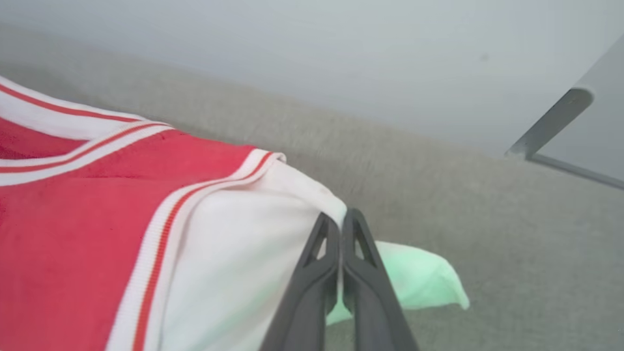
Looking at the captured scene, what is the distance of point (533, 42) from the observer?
0.946 feet

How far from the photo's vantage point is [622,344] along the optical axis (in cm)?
17.4

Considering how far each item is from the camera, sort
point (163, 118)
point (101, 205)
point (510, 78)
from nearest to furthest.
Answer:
point (101, 205) < point (163, 118) < point (510, 78)

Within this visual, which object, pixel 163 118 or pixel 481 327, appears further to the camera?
pixel 163 118

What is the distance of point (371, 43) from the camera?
1.145ft

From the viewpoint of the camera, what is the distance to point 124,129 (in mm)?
198

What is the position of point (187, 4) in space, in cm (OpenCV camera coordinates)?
(-14.6, -20.0, 37.7)

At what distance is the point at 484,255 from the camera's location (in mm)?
195

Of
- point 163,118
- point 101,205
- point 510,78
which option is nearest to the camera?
point 101,205

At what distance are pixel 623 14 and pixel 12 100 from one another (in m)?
0.462

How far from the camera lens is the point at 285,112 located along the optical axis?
0.796ft

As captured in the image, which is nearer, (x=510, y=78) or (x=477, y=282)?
(x=477, y=282)

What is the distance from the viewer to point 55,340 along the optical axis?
14.4cm

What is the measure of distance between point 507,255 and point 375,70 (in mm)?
259

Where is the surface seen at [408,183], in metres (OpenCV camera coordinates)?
(0.066, 0.006, 0.217)

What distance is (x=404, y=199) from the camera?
8.29 inches

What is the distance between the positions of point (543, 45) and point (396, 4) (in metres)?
0.148

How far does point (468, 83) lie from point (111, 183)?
0.354 meters

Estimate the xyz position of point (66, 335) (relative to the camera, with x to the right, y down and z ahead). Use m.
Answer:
(-0.103, 0.067, 0.143)

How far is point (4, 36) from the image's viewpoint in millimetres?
277

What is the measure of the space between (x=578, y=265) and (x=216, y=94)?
275 mm

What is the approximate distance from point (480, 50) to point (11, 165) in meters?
0.389

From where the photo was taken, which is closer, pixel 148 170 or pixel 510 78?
pixel 148 170
